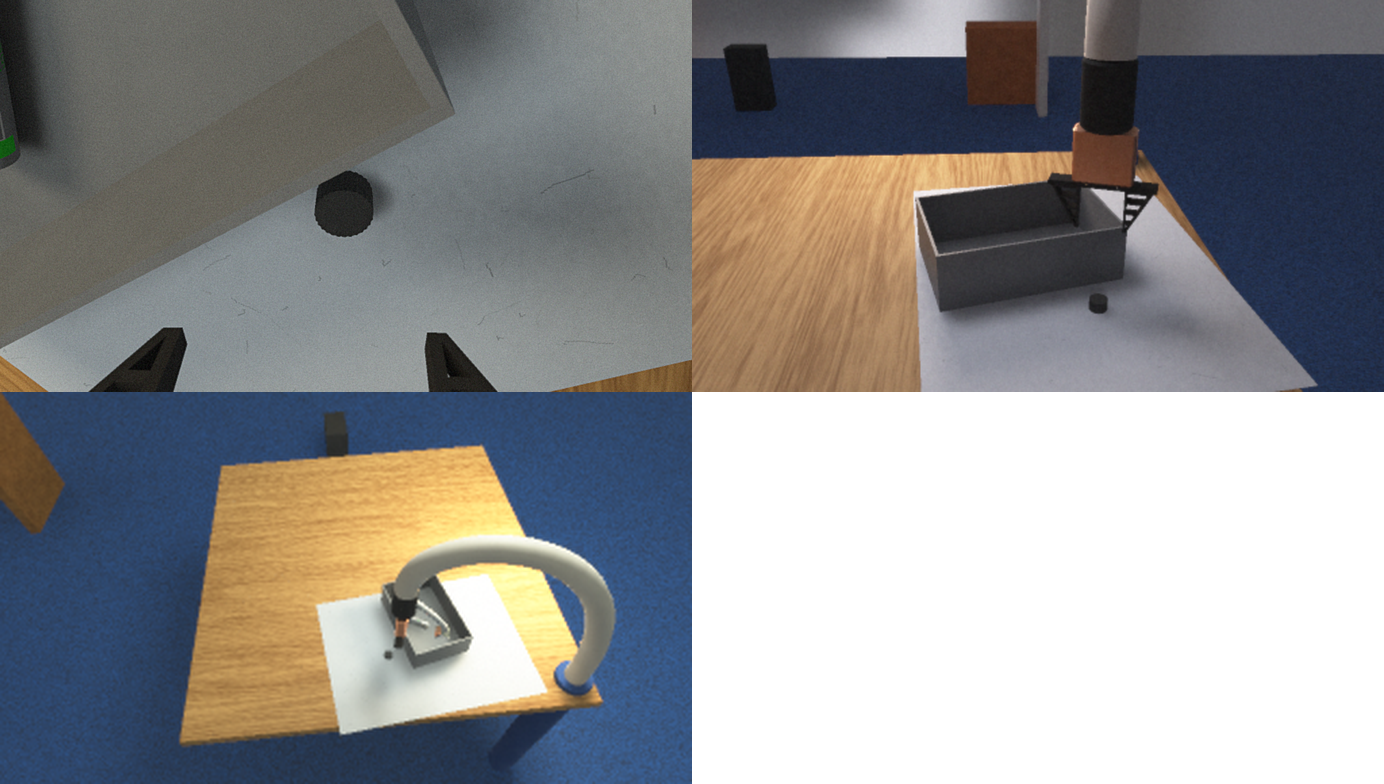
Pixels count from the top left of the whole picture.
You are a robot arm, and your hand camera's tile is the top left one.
Query: How much further along its pointing direction must the tool tip go to reach the level of the cap? Roughly is fine.
Result: 0.08 m
